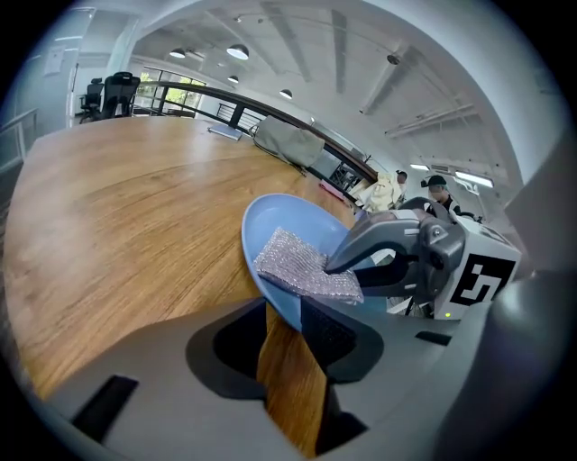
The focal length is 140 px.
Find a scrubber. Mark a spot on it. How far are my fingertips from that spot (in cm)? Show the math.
Where the fingertips would meet: at (294, 292), depth ≈ 11.0 cm
Scrubber: at (302, 266), depth ≈ 14.7 cm
Ahead = object depth − fingertip depth = 14.7 − 11.0 = 3.7 cm
Right of the fingertips ≈ 1.1 cm
Down from the fingertips ≈ -1.3 cm
Distance = √(ahead² + right² + down²) = √(3.7² + 1.1² + (-1.3)²) = 4.1 cm
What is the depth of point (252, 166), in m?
0.375
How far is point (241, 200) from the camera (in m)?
0.225
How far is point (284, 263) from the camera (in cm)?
13.9
